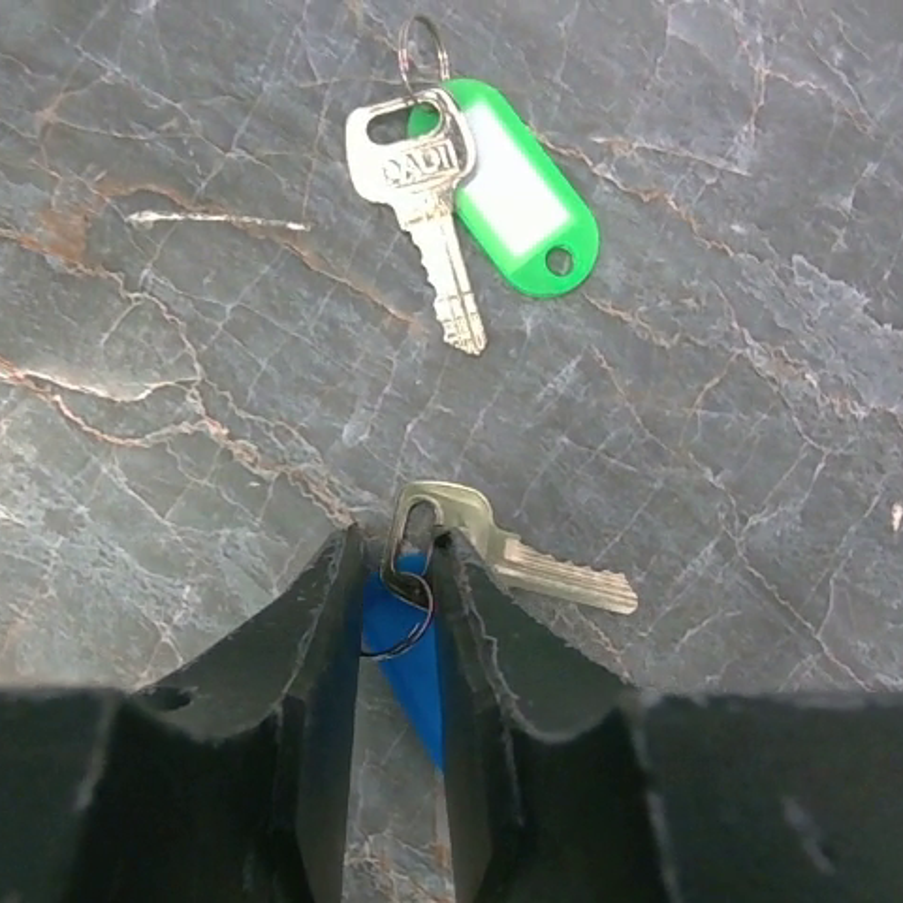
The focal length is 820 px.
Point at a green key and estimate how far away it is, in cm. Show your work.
Location: (522, 207)
Opposite edges: (461, 221), (547, 157)
Span in pixels = √((547 − 461)² + (221 − 157)²) = 107 px
Real span ≈ 2.2 cm
Depth = focal length × real span ÷ span in pixels = 820 × 2.2 ÷ 107 = 16.9 cm
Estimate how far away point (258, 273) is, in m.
0.156
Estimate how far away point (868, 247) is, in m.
0.179
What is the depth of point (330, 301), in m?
0.158
